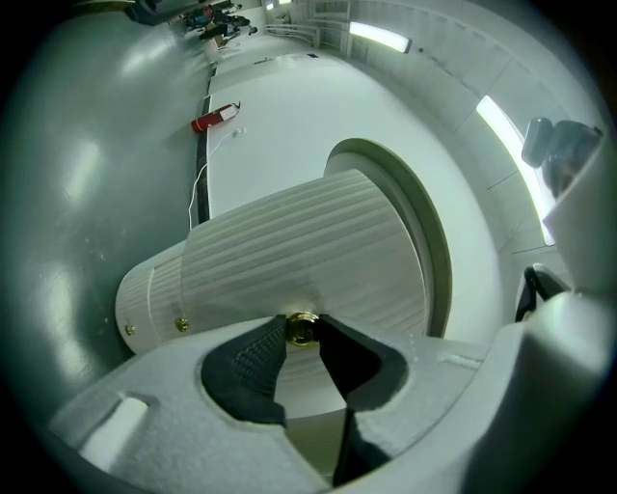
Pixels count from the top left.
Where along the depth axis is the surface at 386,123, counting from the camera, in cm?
98.4 cm.
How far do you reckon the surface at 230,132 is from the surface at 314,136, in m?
0.742 m.
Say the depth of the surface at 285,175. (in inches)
34.7 in.
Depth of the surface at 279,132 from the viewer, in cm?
97.7 cm.
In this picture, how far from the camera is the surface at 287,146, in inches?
37.0 in.
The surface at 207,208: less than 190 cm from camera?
Yes.
